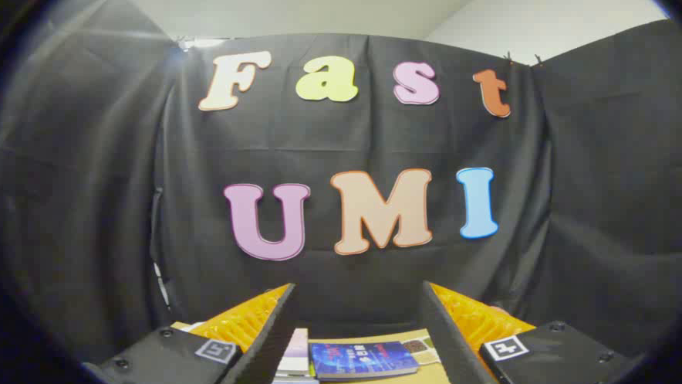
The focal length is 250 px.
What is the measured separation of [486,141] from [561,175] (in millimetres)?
458

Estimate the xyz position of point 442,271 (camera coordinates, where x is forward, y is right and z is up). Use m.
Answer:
(0.923, 0.404, -0.375)

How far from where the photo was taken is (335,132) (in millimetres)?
920

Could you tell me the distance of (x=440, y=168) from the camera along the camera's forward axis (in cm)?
95.1

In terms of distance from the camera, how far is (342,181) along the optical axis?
91.1cm

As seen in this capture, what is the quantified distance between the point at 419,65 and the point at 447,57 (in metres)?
0.206

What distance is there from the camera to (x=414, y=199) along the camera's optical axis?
927 millimetres

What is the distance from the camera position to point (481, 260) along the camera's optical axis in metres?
0.922

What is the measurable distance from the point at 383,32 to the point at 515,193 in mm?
2329

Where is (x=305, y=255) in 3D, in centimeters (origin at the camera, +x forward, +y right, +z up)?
(90.6, -13.6, -26.8)

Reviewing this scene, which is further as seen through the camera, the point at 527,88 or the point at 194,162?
the point at 527,88

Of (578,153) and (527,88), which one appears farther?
(527,88)

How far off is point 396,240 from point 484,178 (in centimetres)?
48.8

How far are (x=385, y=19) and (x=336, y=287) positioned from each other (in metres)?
2.641

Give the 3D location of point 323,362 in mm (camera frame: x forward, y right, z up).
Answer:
(524, -62, -517)

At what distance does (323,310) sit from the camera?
2.949ft

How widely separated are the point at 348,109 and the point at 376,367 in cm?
99.3

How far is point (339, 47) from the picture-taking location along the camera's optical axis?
0.942 m

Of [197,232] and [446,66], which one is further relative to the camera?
[446,66]

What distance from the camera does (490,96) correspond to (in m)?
0.974

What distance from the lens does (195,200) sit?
861mm
